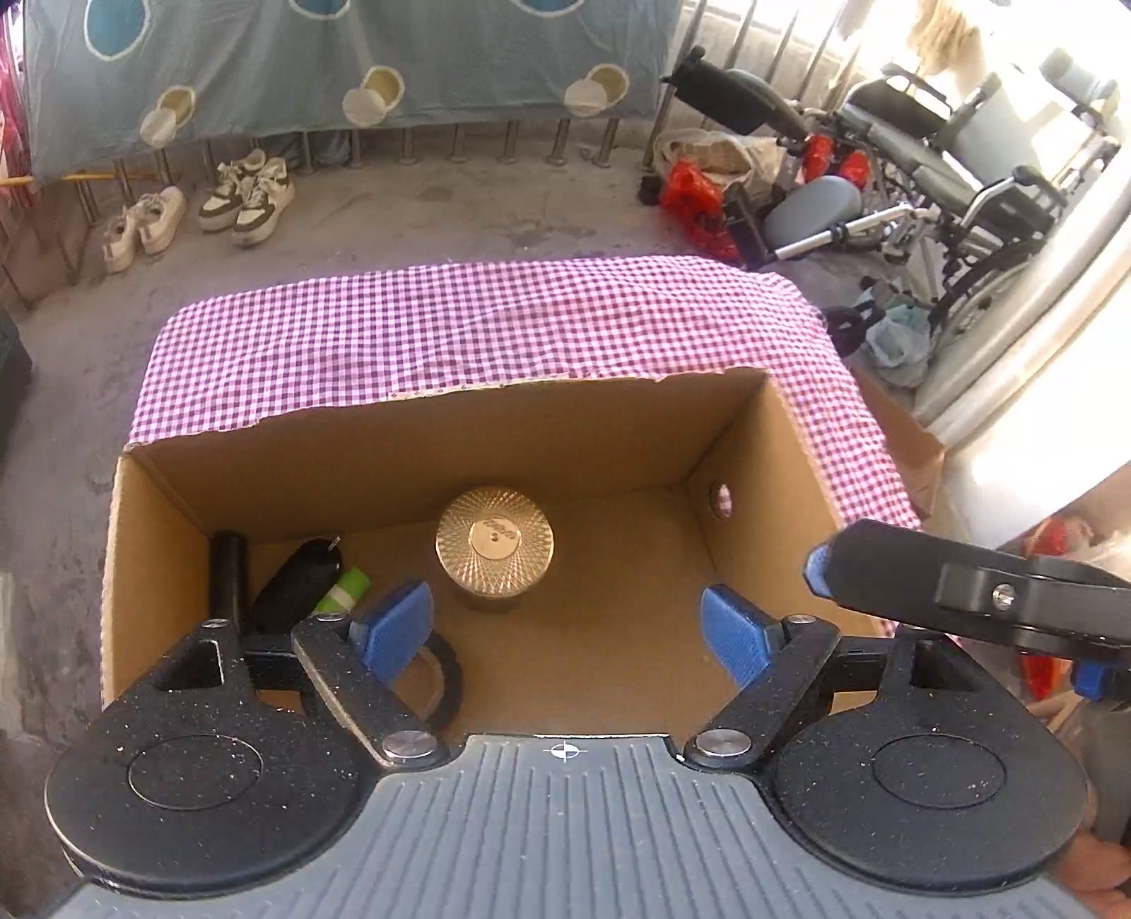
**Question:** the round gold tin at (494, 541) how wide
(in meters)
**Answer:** 0.056

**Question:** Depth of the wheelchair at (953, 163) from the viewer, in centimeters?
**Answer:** 99.1

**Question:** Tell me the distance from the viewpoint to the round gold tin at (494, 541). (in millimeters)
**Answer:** 246

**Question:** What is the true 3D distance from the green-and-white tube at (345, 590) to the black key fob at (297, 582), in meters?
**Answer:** 0.027

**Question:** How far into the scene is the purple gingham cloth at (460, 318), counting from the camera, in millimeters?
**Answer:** 368

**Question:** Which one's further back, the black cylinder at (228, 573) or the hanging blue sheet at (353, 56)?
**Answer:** hanging blue sheet

